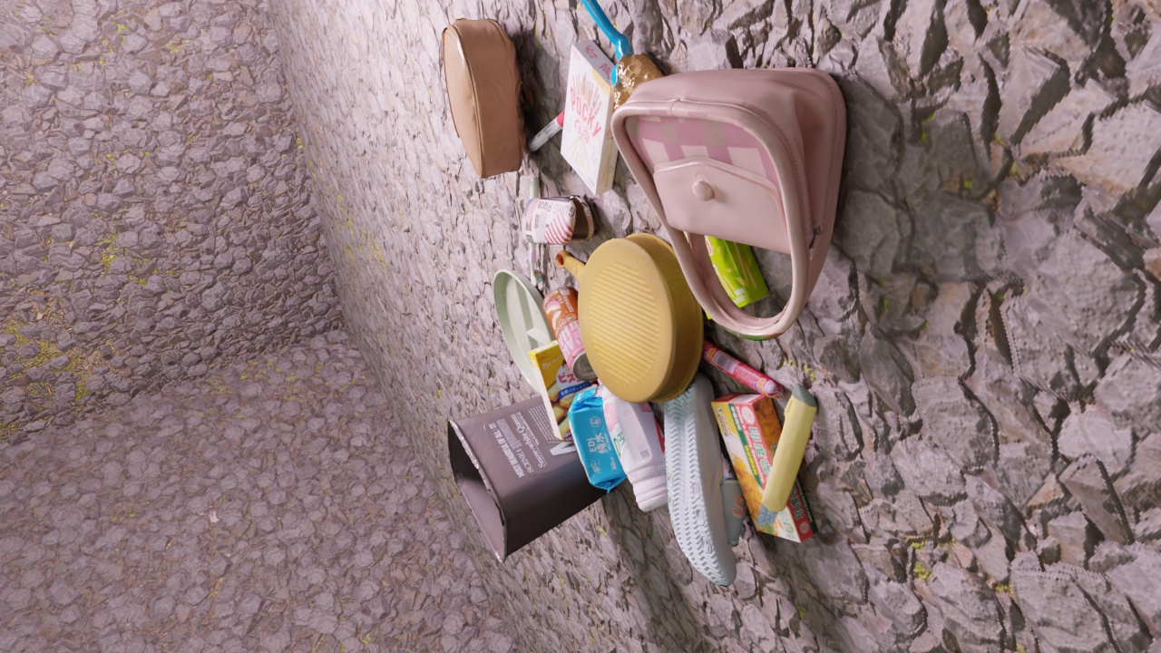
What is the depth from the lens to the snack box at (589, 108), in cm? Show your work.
Edges: (592, 40), (592, 193)
Actual span across the view ≈ 17.4 cm
Span in pixels = 193 - 40 = 153 px
Focal length ≈ 830 px
Depth = focal length × actual span / span in pixels = 830 × 17.4 / 153 = 94.4 cm
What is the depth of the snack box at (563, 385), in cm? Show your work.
Edges: (541, 346), (571, 440)
Actual span across the view ≈ 14.6 cm
Span in pixels = √((571 - 541)² + (440 - 346)²) = 99 px
Depth = focal length × actual span / span in pixels = 830 × 14.6 / 99 = 122.4 cm
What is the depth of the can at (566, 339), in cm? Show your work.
Edges: (559, 287), (581, 380)
Actual span across the view ≈ 13.1 cm
Span in pixels = √((581 - 559)² + (380 - 287)²) = 96 px
Depth = focal length × actual span / span in pixels = 830 × 13.1 / 96 = 113.3 cm
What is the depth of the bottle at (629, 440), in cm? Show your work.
Edges: (600, 383), (648, 512)
Actual span across the view ≈ 18.2 cm
Span in pixels = √((648 - 600)² + (512 - 383)²) = 138 px
Depth = focal length × actual span / span in pixels = 830 × 18.2 / 138 = 109.5 cm
